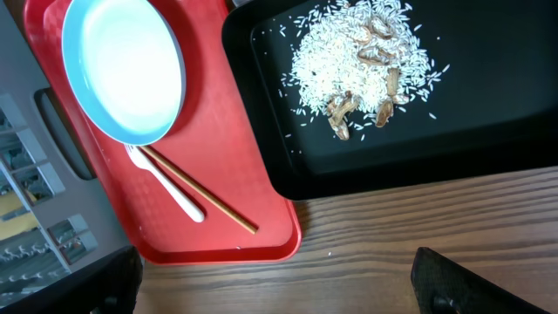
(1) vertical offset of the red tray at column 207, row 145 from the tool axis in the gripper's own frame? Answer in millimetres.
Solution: down 61mm
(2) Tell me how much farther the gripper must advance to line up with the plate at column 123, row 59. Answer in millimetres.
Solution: roughly 291mm
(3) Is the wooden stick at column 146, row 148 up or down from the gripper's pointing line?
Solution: down
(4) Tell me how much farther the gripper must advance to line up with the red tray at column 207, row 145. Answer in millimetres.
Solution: roughly 251mm
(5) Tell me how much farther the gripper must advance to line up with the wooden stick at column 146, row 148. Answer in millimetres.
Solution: roughly 276mm
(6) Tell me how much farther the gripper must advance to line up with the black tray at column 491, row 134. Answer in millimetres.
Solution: roughly 154mm
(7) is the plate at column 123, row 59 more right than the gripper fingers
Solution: no
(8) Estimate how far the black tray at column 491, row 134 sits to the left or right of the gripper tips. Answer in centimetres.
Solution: right 18.2cm
